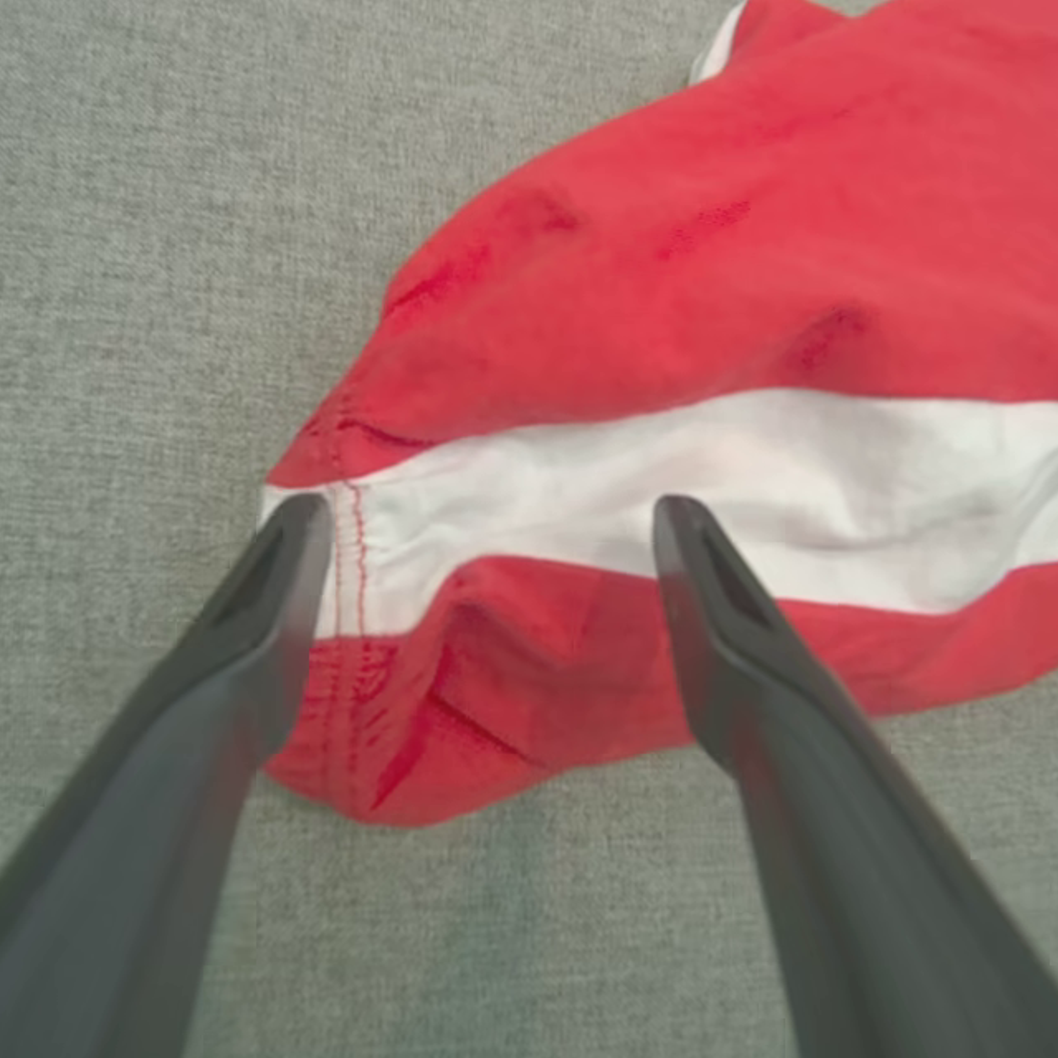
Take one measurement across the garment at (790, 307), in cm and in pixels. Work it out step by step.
True size ≈ 13.8 cm
Edge pixels: (727, 26), (883, 713)
Size in the image = √((883 − 727)² + (713 − 26)²) = 704 px
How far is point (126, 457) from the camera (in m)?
0.132
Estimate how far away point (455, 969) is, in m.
0.131
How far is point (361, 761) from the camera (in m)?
0.113
